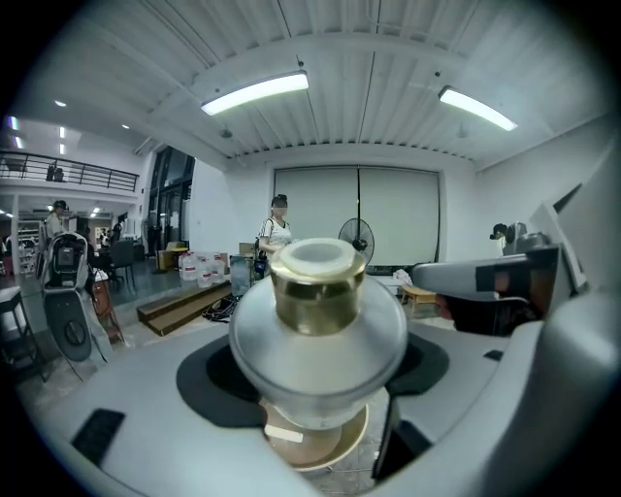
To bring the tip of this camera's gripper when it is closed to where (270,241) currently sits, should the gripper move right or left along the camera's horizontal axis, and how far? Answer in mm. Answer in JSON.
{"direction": "left", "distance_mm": 450}

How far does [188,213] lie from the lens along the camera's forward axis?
3444mm

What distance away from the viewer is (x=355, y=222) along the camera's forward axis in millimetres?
2095

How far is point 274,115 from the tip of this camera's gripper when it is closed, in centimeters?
250.0

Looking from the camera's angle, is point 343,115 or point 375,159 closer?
point 343,115

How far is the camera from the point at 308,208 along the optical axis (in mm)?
2809

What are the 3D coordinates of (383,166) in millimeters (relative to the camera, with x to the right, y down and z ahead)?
(1384, -1581, 2487)

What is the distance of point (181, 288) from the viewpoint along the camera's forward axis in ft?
6.346

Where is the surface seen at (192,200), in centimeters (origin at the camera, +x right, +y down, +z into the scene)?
(-307.2, -119.9, 303.4)

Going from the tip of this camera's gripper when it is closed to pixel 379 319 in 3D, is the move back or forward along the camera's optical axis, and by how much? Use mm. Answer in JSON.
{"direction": "back", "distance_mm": 34}

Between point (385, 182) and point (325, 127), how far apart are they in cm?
149.3

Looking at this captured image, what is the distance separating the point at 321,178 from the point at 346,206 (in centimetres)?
75.0

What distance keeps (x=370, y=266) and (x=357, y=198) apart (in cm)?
132.6

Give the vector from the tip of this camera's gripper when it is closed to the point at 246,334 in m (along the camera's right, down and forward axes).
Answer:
(-0.046, -0.003, -0.037)

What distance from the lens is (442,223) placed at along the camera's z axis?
2351 millimetres

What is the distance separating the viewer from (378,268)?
2.682 m

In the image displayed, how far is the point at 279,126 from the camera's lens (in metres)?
1.880

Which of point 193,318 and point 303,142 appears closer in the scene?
point 193,318

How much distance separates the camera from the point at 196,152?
1.936 meters

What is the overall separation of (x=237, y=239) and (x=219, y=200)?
1.025 m

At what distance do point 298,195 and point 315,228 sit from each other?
2.480 feet

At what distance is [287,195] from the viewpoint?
9.387 ft

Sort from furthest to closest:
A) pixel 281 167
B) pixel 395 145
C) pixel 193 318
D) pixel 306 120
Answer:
pixel 281 167 > pixel 395 145 > pixel 306 120 > pixel 193 318

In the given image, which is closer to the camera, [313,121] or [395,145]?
[313,121]

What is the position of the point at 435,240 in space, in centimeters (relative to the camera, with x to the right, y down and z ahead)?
(248.7, -14.3, 247.3)

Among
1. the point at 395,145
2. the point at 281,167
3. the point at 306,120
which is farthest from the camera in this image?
the point at 281,167

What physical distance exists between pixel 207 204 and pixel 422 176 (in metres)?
4.793
